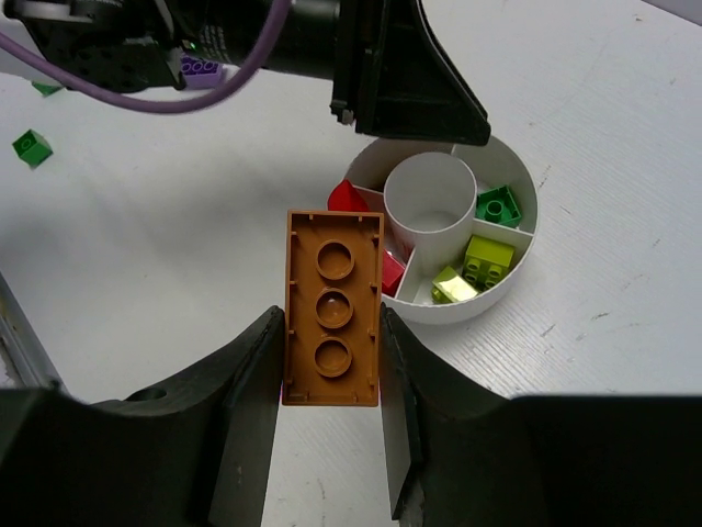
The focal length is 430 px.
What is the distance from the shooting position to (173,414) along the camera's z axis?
5.7cm

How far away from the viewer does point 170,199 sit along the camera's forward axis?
489 mm

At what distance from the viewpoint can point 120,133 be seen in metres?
0.540

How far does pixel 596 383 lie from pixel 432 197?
0.196 m

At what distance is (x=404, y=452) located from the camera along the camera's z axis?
3.21 inches

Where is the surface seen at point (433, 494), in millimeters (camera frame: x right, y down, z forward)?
(13, 34, 65)

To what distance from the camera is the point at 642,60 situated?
0.413 metres

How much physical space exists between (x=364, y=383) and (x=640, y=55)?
1.518 feet

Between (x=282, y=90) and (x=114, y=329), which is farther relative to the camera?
(x=282, y=90)

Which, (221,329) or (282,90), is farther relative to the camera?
(282,90)

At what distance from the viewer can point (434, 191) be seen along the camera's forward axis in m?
0.334

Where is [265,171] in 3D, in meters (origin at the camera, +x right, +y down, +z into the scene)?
(-0.094, -0.108, 0.471)

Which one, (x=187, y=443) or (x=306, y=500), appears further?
(x=306, y=500)

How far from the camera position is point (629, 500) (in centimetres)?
3.0

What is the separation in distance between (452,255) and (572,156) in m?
0.180

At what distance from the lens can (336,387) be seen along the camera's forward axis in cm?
13.9

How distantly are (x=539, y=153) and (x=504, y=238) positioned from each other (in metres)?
0.151

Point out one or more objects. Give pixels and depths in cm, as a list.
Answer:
- central cup (430, 198): 34.5 cm
- orange brick (331, 298): 14.4 cm
- bowl (516, 258): 31.3 cm
